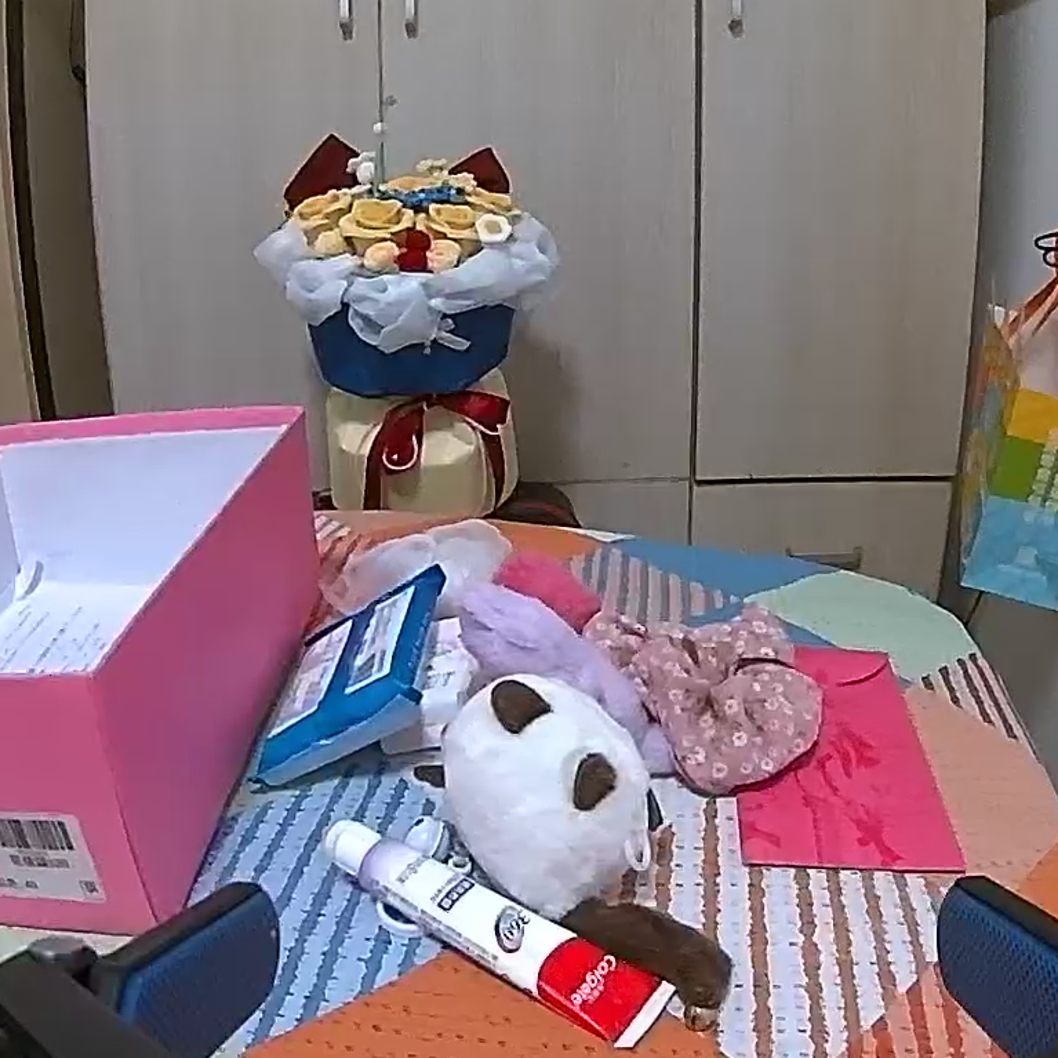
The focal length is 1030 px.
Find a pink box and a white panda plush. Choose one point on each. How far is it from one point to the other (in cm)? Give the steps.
Pink box: at (50, 683), depth ≈ 28.7 cm
White panda plush: at (548, 789), depth ≈ 33.6 cm
Gap in the image plane ≈ 15.7 cm
Depth gap = 33.6 − 28.7 = 4.9 cm
Distance = √(gap in the image plane² + depth gap²) = √(15.7² + 4.9²) = 16.4 cm
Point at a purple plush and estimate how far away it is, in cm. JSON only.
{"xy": [509, 633], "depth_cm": 38.5}
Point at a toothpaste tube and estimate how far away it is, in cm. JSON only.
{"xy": [617, 1000], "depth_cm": 32.2}
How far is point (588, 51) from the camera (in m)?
1.001
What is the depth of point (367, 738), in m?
0.416
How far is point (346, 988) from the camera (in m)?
0.326
